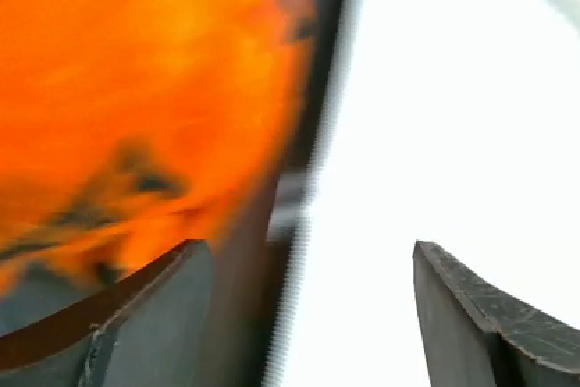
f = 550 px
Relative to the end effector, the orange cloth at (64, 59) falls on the left.
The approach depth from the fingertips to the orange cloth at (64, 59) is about 1.6 centimeters.
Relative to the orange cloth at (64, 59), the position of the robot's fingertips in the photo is lower.
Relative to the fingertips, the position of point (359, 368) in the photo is lower.
